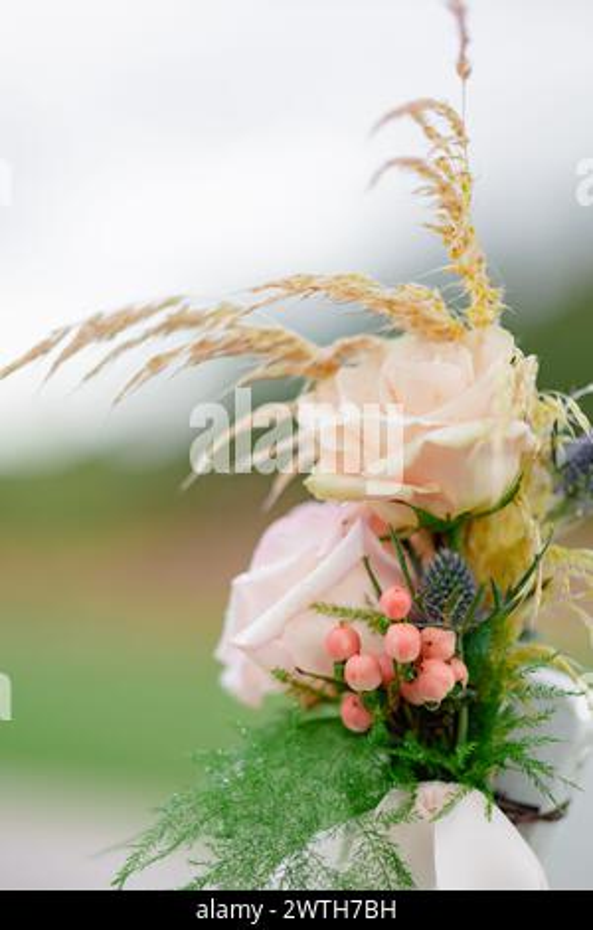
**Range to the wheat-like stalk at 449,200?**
54.5 centimetres

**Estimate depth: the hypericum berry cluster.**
55.0 centimetres

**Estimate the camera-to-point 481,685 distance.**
56.3 centimetres

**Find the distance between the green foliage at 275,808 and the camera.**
54.6 centimetres

